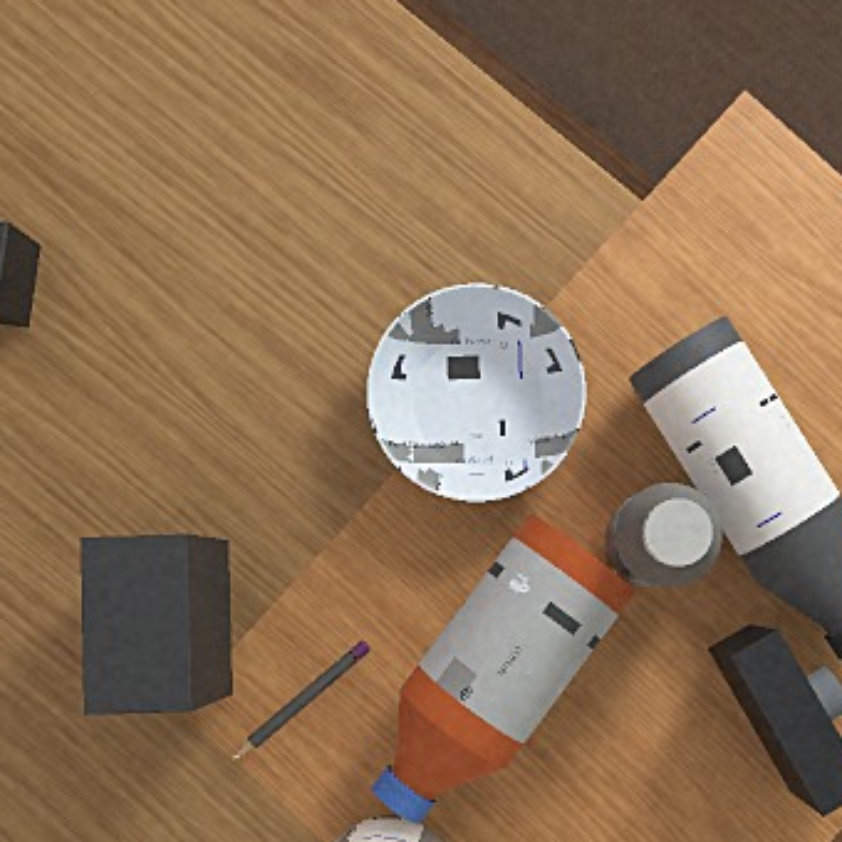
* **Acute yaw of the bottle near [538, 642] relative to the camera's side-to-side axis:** 53°
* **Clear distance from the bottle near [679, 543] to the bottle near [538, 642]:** 0.4 cm
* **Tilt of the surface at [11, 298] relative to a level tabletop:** 90°
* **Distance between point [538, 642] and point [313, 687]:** 13.3 cm
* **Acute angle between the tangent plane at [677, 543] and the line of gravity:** 90°
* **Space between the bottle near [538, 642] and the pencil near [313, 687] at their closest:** 3.2 cm
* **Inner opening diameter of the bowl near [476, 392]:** 10.8 cm
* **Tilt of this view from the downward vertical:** 9°
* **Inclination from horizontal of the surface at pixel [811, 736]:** 0°
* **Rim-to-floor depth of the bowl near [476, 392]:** 3.2 cm
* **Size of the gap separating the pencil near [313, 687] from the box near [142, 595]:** 2.2 cm
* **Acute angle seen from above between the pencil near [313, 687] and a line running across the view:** 40°
